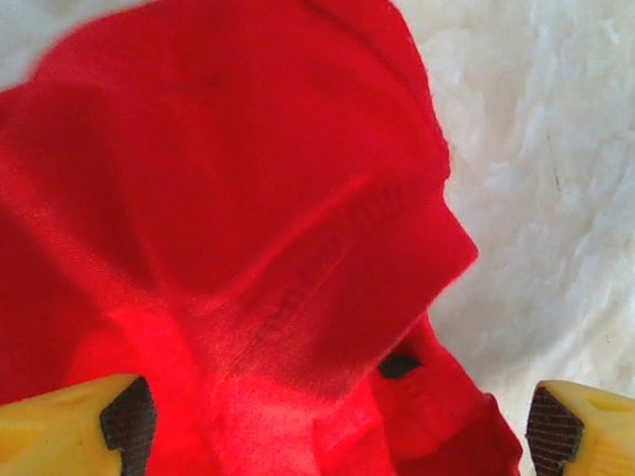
(1) Between the spot at pixel [428, 352] and the spot at pixel [533, 363], which is nearer the lens?
Solution: the spot at pixel [428, 352]
(2) Between the spot at pixel [37, 381] and the spot at pixel [596, 431], which is nearer the lens?
Solution: the spot at pixel [596, 431]
(3) Between the spot at pixel [513, 303] and the spot at pixel [46, 375], which is nearer the lens?
Solution: the spot at pixel [46, 375]
(4) What's the spatial distance between the spot at pixel [513, 303] and the spot at pixel [46, 375], in m?
Solution: 0.196m
(5) Work out how far the spot at pixel [473, 54] is from the camera's viewpoint. (Unit: m)
Solution: 0.197m
(6) Using depth, how far is the spot at pixel [37, 381] from the spot at pixel [428, 352], in m?
Solution: 0.121m
